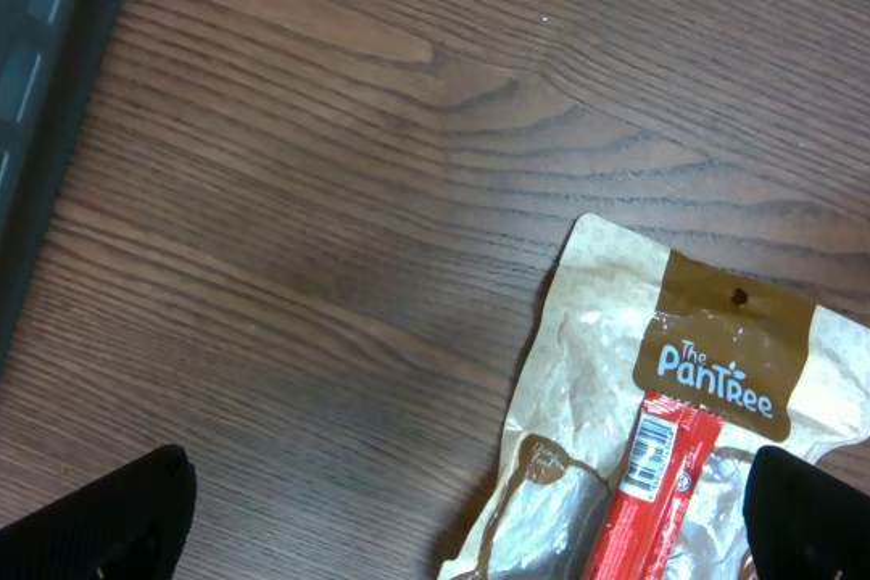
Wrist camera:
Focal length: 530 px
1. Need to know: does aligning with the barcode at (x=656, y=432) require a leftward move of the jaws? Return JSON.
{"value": false}
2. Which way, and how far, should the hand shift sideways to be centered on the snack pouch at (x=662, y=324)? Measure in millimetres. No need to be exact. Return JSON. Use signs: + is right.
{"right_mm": 85}
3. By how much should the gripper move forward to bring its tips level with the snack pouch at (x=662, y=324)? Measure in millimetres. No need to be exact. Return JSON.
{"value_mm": 121}
